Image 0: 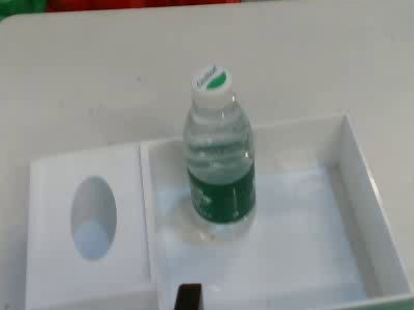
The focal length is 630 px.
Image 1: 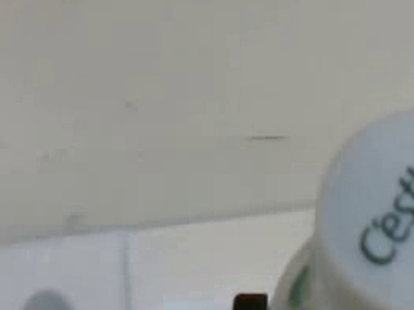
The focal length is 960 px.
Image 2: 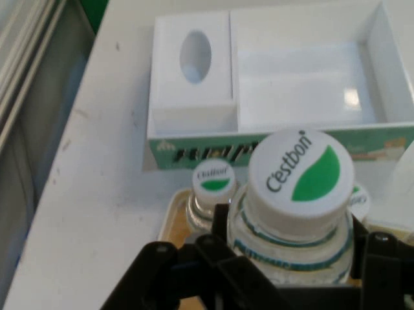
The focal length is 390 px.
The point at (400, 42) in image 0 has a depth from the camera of 77 centimetres.
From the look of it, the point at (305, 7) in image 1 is 75 centimetres from the camera.
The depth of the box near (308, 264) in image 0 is 58 centimetres.
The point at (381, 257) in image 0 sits 54 centimetres from the camera.
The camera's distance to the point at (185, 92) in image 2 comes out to 47 centimetres.
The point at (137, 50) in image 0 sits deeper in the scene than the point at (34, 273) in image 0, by 29 centimetres.
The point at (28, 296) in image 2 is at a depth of 44 centimetres.
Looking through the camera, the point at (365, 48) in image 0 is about 77 centimetres away.
